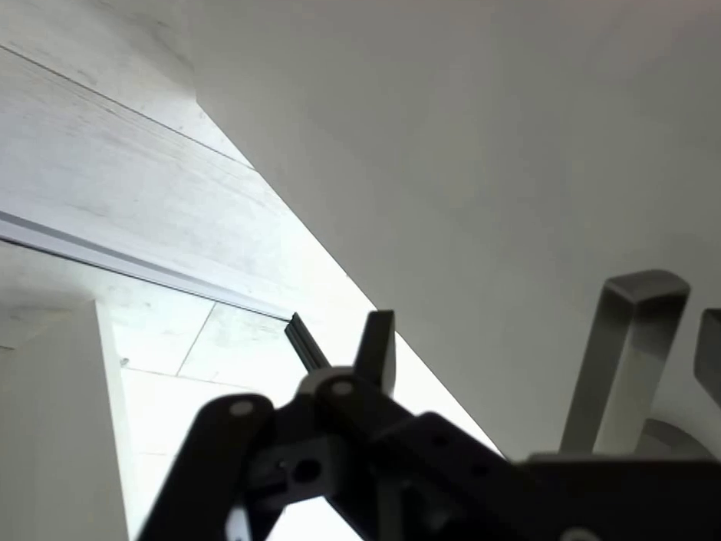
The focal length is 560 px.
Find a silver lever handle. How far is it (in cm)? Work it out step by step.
Pixel: (629, 357)
Opposite edges: (584, 352), (660, 378)
Span in the image = √((660 − 584)² + (378 − 352)²) = 80 px
Actual span ≈ 2.2 cm
Depth = focal length × actual span / span in the image = 560 × 2.2 / 80 = 15.4 cm
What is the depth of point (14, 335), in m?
1.01
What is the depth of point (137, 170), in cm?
99.4
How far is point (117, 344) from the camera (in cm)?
112.2
